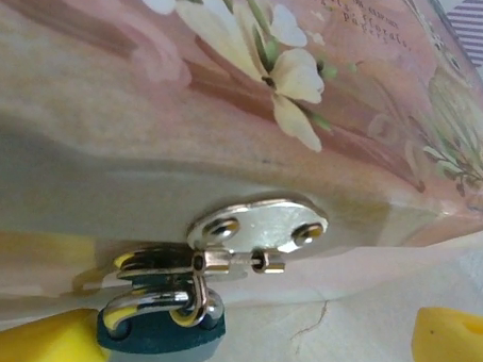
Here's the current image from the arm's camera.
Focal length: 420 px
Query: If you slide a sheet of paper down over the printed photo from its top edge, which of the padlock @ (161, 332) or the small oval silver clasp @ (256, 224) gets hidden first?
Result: the small oval silver clasp
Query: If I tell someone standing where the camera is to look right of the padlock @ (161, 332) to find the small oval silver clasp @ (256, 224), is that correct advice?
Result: yes
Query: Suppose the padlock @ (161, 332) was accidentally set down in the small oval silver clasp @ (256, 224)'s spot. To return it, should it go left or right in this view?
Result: left
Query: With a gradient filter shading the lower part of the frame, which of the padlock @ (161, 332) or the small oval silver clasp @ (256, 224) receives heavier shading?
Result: the padlock
